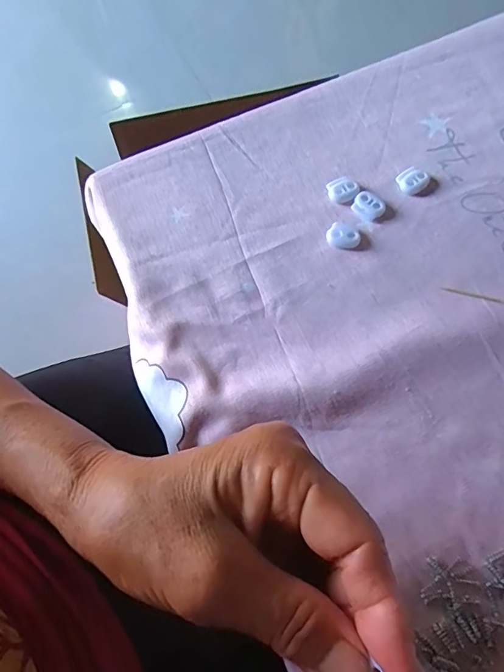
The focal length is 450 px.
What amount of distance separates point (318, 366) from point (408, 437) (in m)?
0.065

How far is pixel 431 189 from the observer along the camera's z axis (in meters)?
0.319

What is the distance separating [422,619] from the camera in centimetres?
22.1

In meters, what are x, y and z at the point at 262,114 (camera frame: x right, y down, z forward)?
(0.008, -0.173, 0.350)

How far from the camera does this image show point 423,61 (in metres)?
0.367

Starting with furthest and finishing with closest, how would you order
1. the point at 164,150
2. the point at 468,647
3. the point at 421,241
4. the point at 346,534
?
the point at 164,150
the point at 421,241
the point at 468,647
the point at 346,534

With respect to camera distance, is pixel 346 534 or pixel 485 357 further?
pixel 485 357

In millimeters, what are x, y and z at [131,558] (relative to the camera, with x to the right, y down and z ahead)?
(-40, 74, 149)

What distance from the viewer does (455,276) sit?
293 mm

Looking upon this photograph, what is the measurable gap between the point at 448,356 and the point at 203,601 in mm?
200

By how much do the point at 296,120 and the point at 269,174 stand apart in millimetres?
56

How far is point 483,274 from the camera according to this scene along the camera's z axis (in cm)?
29.3

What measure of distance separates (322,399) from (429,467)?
6.9 cm

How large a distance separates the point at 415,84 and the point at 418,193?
0.109m

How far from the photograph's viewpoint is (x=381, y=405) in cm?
26.1

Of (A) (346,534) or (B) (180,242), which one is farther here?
(B) (180,242)

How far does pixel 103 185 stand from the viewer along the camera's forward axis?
330 millimetres

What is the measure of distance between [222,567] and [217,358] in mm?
148

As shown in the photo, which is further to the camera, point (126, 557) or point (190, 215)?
point (190, 215)

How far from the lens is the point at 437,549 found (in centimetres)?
23.3

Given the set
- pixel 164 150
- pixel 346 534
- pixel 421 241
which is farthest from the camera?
pixel 164 150

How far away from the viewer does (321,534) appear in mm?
151

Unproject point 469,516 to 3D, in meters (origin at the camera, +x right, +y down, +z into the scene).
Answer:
(0.116, 0.096, 0.238)
